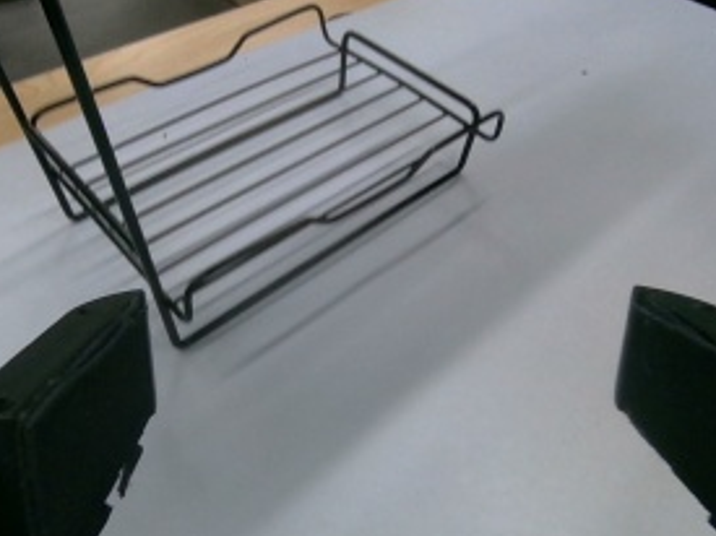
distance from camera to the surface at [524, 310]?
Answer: Somewhere near 0.282 meters.
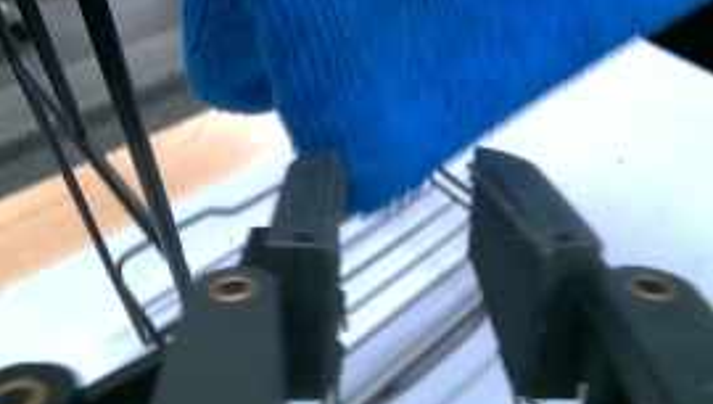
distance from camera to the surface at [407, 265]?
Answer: Somewhere near 0.375 meters.
